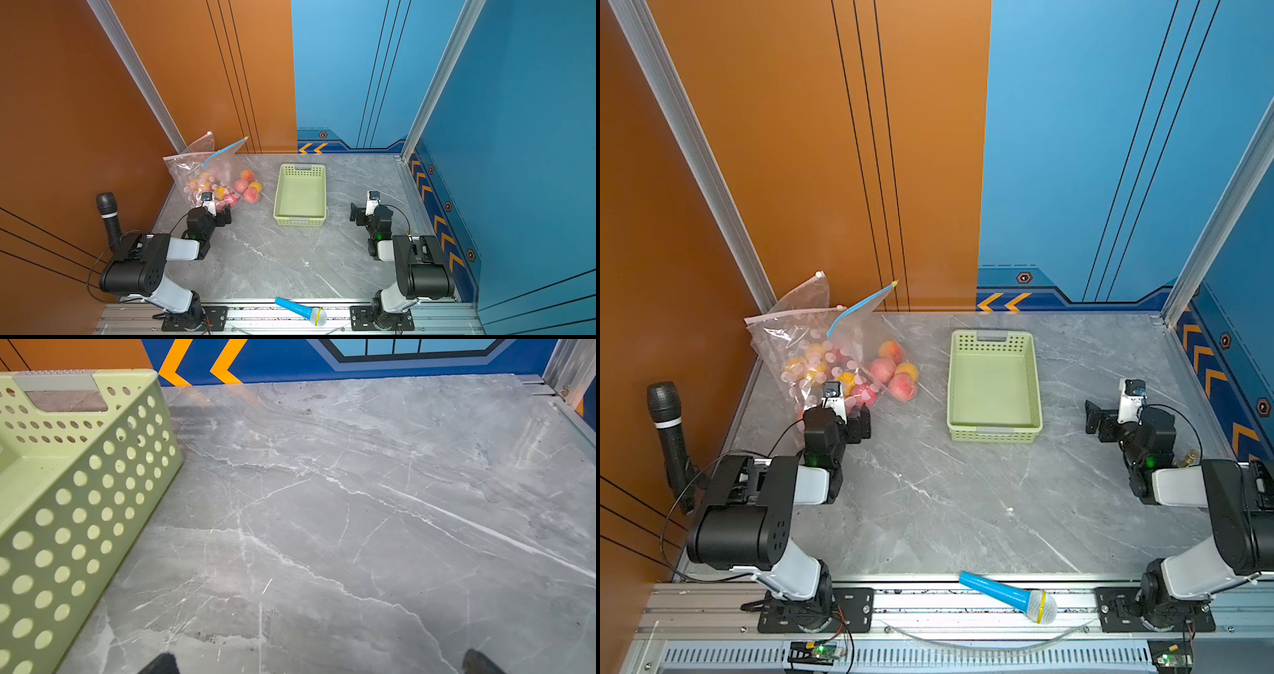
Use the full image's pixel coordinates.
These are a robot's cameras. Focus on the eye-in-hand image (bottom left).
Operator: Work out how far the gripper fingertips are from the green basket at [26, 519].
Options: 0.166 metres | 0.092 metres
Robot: 0.166 metres
